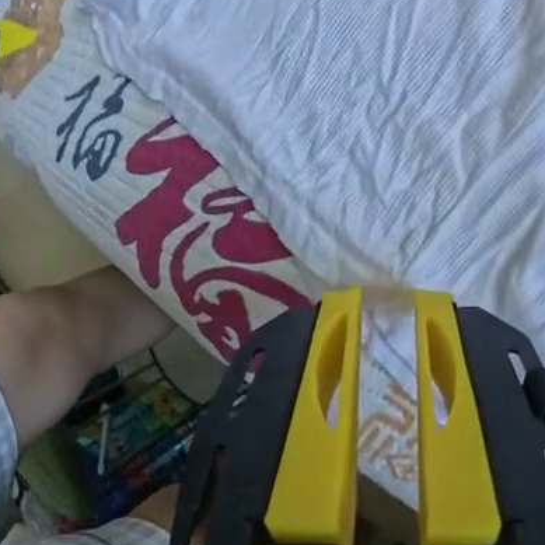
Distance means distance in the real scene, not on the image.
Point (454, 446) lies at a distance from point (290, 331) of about 2.0 inches.
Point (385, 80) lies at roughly 6.1 inches from the camera.
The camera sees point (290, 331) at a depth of 4.0 inches.
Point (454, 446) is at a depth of 2.5 inches.
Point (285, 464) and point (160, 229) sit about 7.8 inches from each other.
